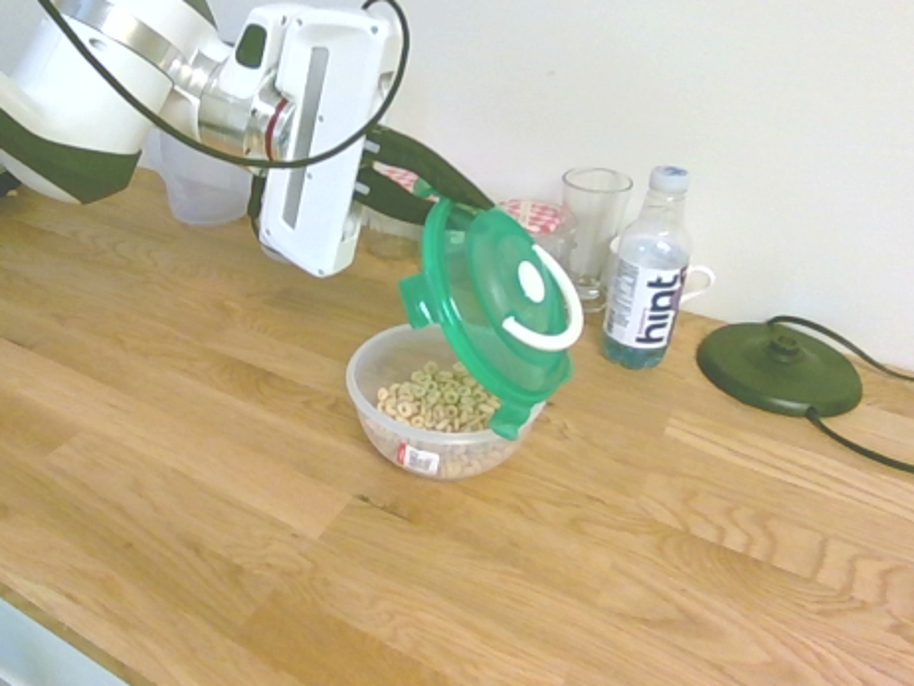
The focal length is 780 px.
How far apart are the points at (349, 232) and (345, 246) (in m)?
0.012
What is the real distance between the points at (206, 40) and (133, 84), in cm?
8.2
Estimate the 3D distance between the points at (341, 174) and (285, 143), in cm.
5.2
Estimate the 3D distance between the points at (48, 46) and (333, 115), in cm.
19.3
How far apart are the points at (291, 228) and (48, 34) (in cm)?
21.5
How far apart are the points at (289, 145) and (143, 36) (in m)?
0.127
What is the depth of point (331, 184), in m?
0.571
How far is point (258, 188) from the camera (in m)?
0.626
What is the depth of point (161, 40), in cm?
52.5
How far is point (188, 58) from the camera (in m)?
0.566
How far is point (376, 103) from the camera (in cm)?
56.1
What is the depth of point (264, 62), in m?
0.548
